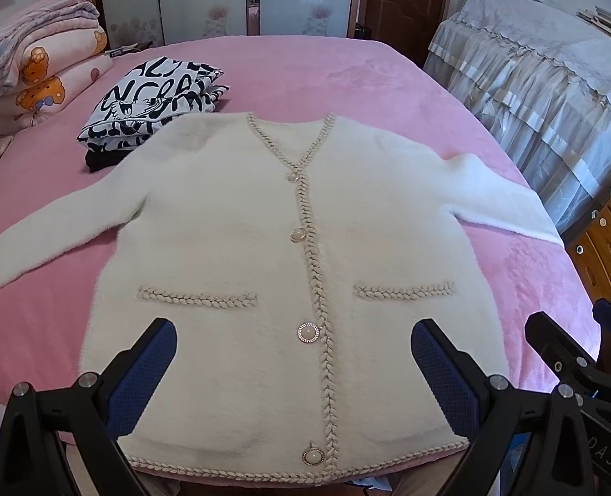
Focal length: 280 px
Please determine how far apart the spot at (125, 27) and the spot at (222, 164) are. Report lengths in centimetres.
232.5 cm
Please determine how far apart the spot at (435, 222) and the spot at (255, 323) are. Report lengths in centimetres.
31.0 cm
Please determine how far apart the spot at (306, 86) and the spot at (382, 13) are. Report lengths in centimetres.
233.6 cm
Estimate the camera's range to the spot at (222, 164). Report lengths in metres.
0.455 m
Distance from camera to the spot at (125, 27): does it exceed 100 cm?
Yes
